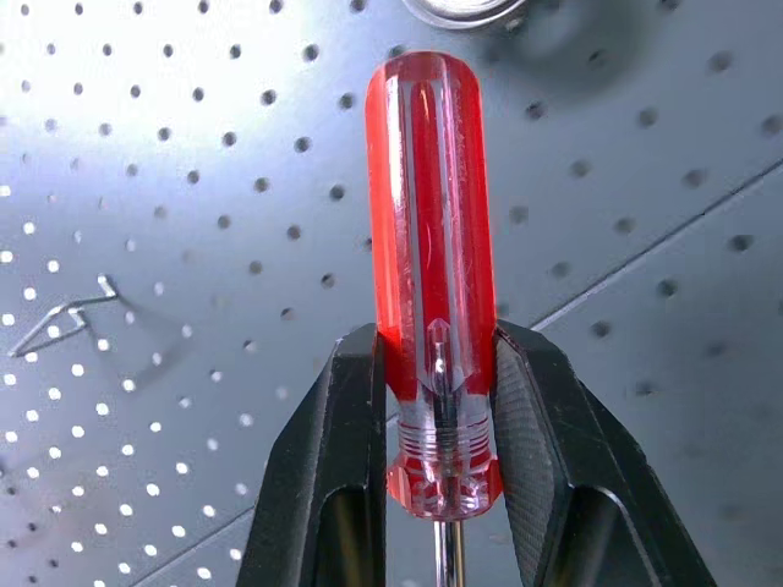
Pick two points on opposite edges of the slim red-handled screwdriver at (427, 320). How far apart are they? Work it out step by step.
Actual size ≈ 2.3 cm
Edge pixels: (377, 323), (494, 316)
Apparent size = √((494 − 377)² + (323 − 316)²) = 117 px
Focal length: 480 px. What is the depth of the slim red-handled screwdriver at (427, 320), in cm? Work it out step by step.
Depth = focal length × actual size ÷ apparent size = 480 × 2.3 ÷ 117 = 9.4 cm
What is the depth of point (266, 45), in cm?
20.0
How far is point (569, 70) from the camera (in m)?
0.169
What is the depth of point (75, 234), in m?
0.236
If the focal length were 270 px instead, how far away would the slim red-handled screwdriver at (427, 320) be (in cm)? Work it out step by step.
Depth = focal length × actual size ÷ apparent size = 270 × 2.3 ÷ 117 = 5.3 cm
